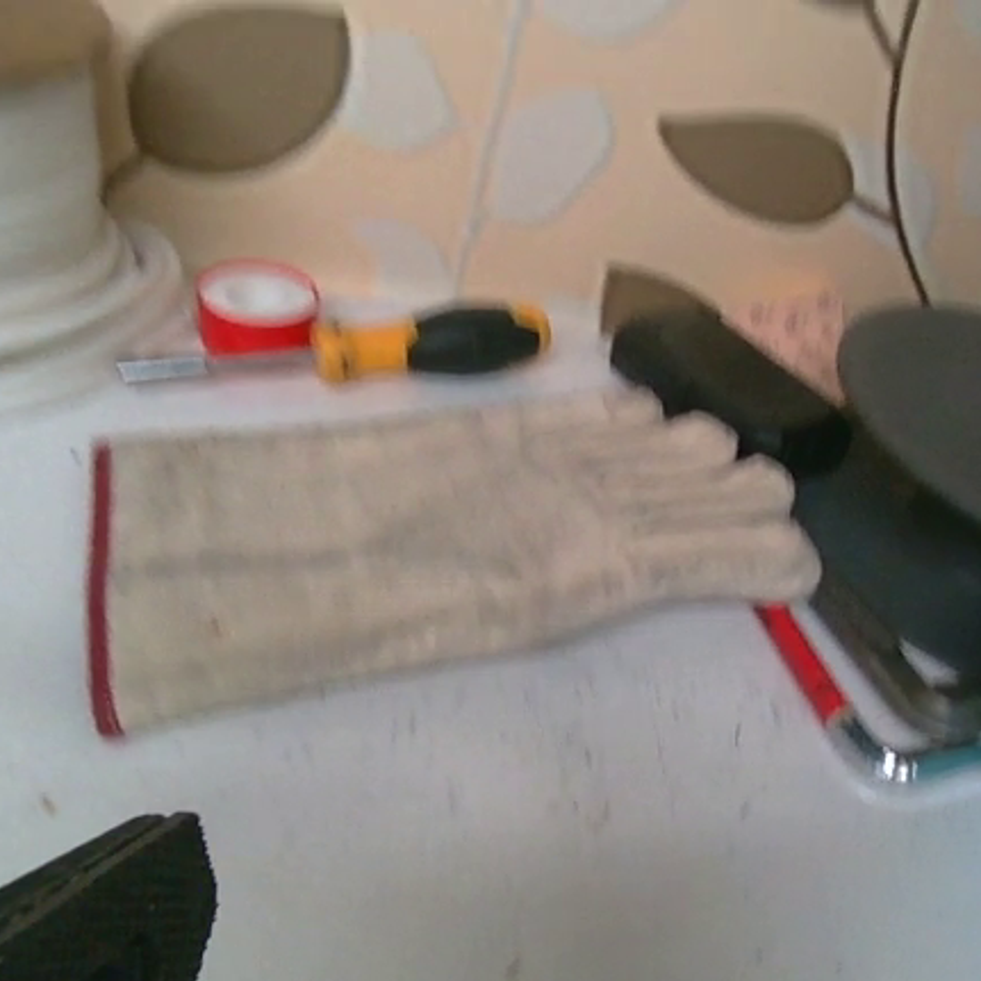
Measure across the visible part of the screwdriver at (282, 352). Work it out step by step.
Physical size ≈ 18.2 cm
Endpoints: (119, 363), (548, 335)
Size in the image = √((548 − 119)² + (363 − 335)²) = 430 px
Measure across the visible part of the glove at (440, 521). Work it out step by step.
Physical size ≈ 25.2 cm
Endpoints: (90, 592), (751, 460)
Size in the image = √((751 − 90)² + (592 − 460)²) = 674 px
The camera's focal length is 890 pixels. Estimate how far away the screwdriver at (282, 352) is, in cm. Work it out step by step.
Depth = focal length × physical size ÷ size in the image = 890 × 18.2 ÷ 430 = 37.7 cm
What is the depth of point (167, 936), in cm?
8.9
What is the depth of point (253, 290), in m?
0.39
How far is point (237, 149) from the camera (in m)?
0.42
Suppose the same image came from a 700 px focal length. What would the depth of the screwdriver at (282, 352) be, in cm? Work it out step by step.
Depth = focal length × physical size ÷ size in the image = 700 × 18.2 ÷ 430 = 29.6 cm
